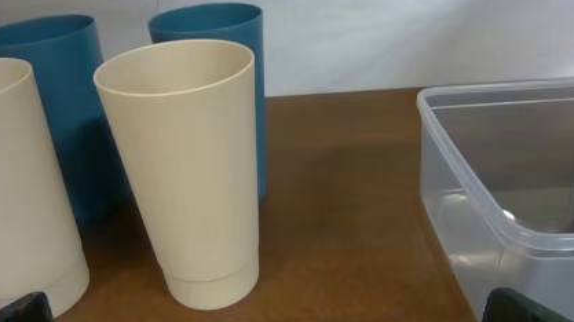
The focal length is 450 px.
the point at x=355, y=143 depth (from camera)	19.6 inches
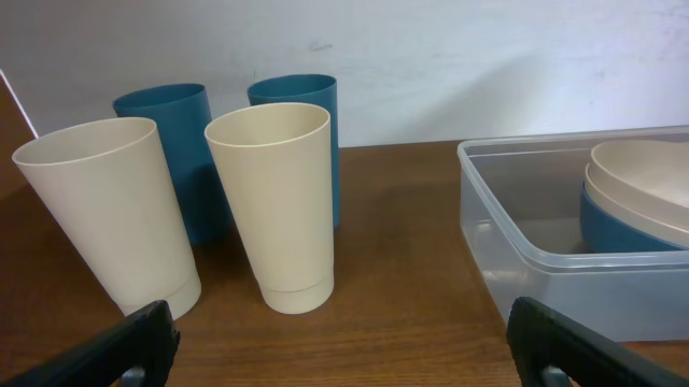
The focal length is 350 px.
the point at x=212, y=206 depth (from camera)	15.4 inches
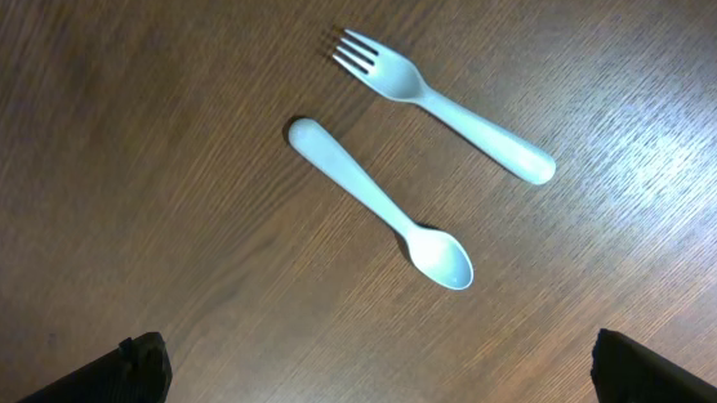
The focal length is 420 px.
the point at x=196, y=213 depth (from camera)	11.3 inches
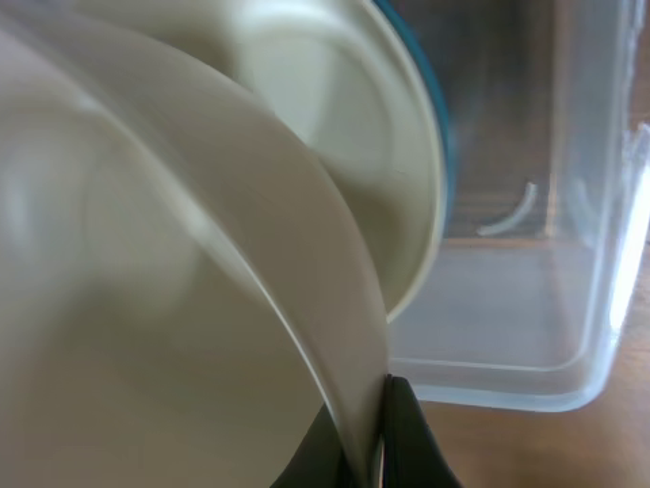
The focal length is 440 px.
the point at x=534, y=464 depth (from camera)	12.8 inches
